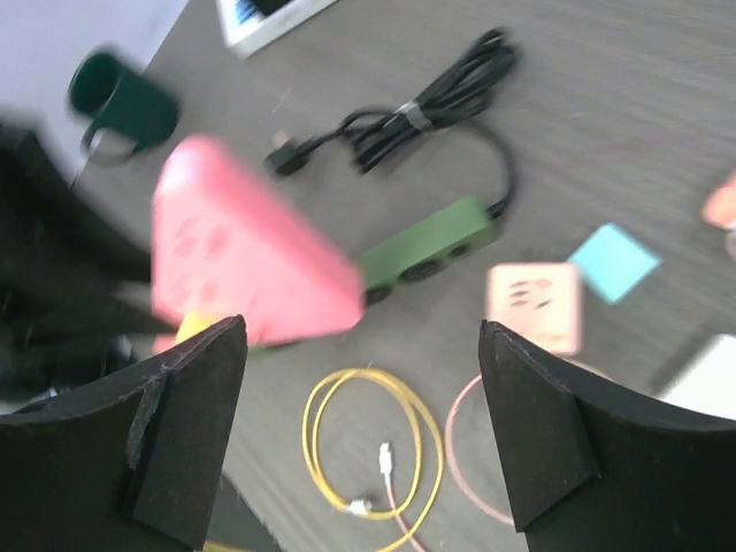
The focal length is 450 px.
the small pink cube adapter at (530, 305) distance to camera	28.6 centimetres
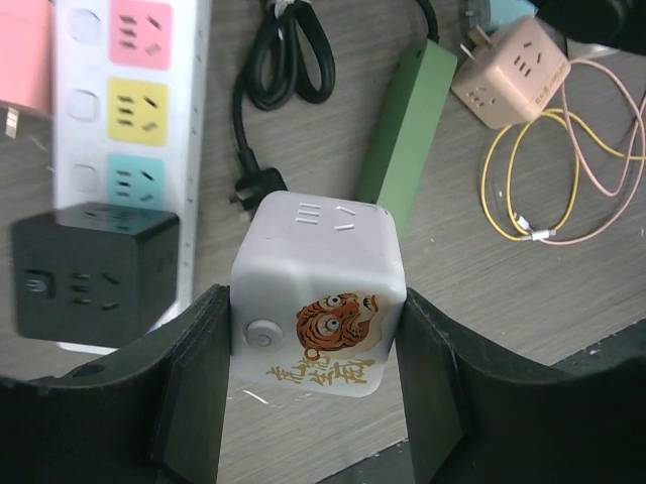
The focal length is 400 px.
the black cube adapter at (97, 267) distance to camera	17.4 centimetres
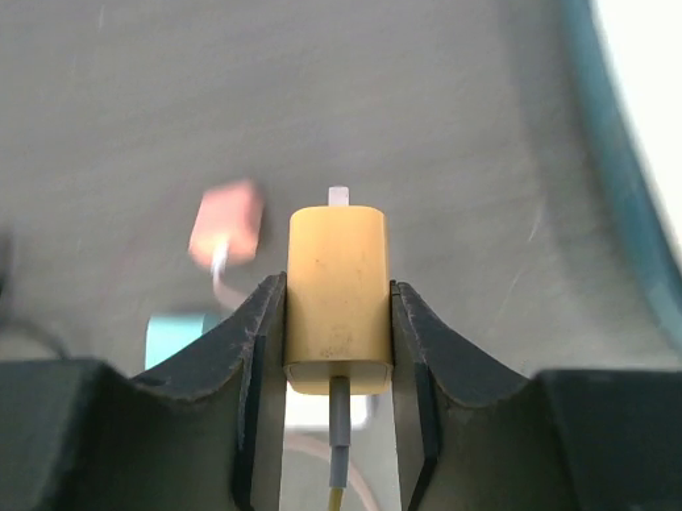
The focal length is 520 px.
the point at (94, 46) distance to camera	42.9 centimetres
